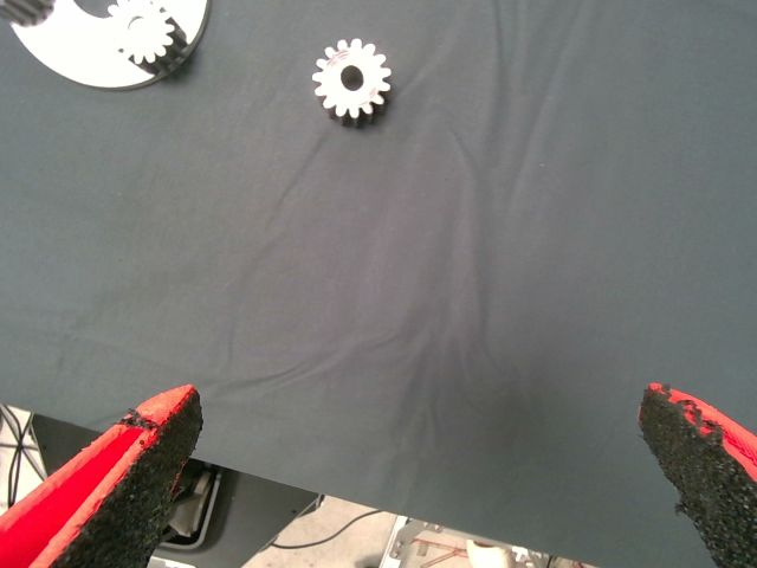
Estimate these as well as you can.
Looking at the picture, what's the actual width of the steel gear at (353, 89)? [centimetres] A rough figure will do. Tell me briefly.
It's about 6 centimeters across.
Give the depth of the steel gear at (353, 89) relative to the camera. [centimetres] A rough figure will do. Tell me briefly.
31 centimeters, roughly.
